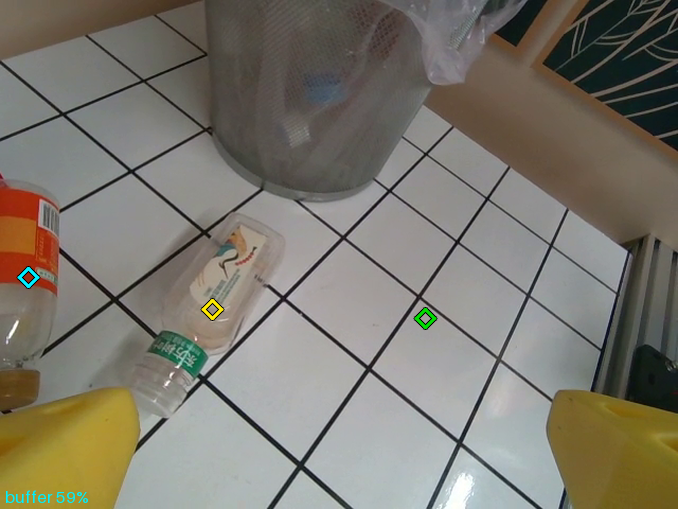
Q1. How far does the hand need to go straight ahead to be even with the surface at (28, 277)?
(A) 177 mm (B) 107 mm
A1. A

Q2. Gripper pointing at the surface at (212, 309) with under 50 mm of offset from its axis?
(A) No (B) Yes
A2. A

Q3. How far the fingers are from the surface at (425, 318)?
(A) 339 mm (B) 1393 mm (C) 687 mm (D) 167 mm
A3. A

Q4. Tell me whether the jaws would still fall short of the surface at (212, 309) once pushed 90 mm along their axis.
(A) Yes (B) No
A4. A

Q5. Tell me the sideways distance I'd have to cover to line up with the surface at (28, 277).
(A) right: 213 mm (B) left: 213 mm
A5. B

